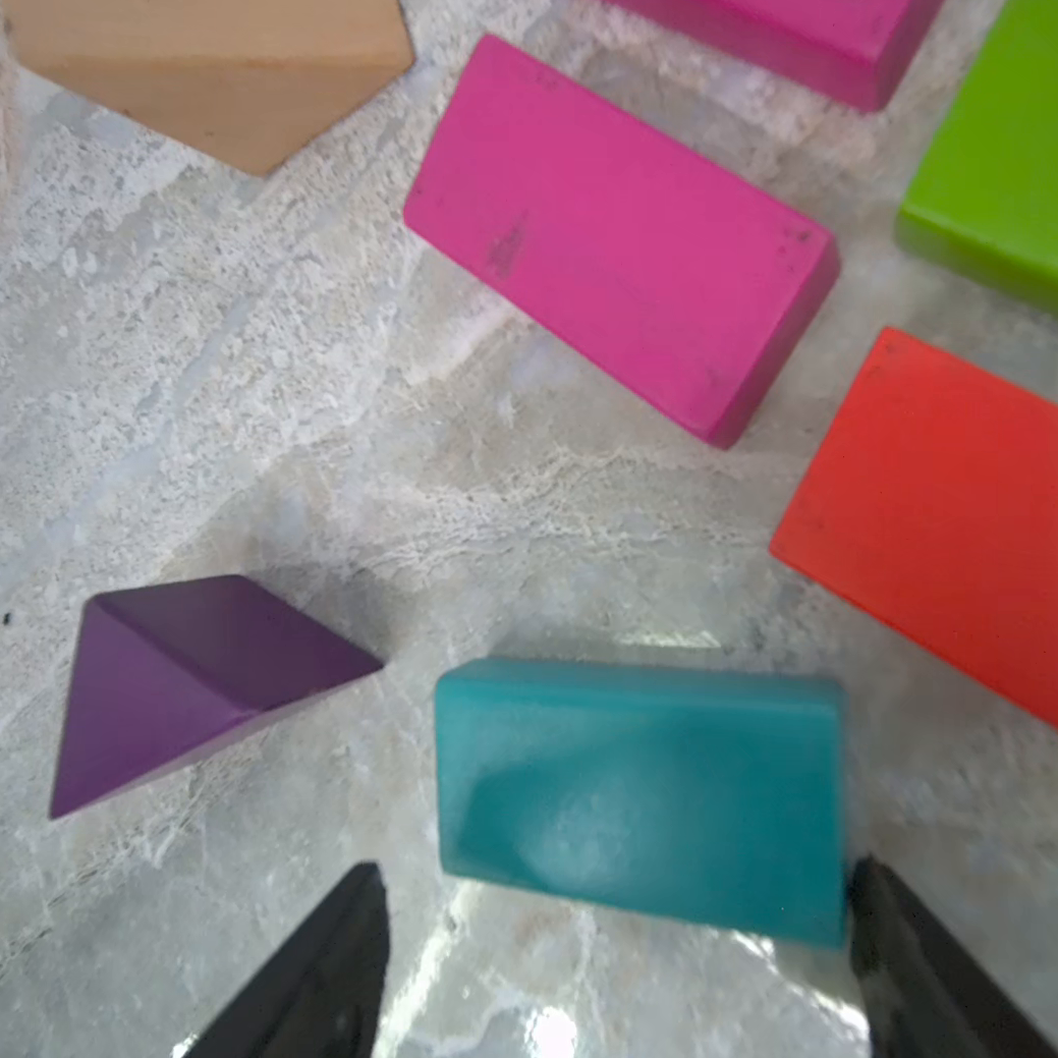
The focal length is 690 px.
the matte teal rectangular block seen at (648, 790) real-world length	2.3 in
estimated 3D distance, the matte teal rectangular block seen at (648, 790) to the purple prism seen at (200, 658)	2.9 in
